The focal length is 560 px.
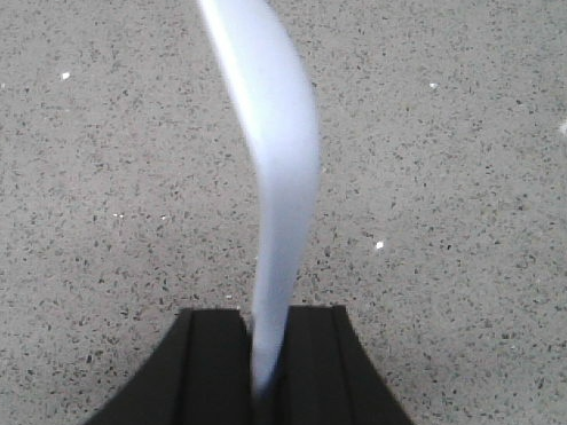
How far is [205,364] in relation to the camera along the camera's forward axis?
0.308 ft

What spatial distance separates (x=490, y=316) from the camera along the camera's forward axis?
0.992 ft

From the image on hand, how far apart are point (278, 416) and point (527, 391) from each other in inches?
9.58

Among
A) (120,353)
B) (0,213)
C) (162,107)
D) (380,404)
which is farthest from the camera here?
(162,107)

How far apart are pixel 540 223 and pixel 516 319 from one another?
0.186 ft

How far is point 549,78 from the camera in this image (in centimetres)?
35.6

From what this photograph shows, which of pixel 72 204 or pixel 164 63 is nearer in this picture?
pixel 72 204

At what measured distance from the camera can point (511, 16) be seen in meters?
0.373

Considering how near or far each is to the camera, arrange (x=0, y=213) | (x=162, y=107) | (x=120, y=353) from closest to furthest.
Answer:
(x=120, y=353), (x=0, y=213), (x=162, y=107)

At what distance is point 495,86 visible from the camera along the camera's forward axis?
0.353 m

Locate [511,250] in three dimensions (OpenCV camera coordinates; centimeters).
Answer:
(12.4, 2.1, 31.6)

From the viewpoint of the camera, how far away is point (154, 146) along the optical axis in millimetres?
330

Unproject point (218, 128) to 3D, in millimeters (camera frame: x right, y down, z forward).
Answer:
(-39, -50, 336)

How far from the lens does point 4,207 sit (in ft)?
1.027

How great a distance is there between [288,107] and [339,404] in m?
0.048

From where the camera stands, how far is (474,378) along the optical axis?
29.1cm

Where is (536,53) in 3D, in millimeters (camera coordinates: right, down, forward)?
(158, -100, 363)

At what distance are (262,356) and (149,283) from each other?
215 millimetres

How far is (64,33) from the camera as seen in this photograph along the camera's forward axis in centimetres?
35.7

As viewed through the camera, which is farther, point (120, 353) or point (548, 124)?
point (548, 124)

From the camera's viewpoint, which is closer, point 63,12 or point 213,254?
point 213,254

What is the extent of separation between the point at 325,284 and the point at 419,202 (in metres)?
0.073

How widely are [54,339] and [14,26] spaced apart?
20.4 cm
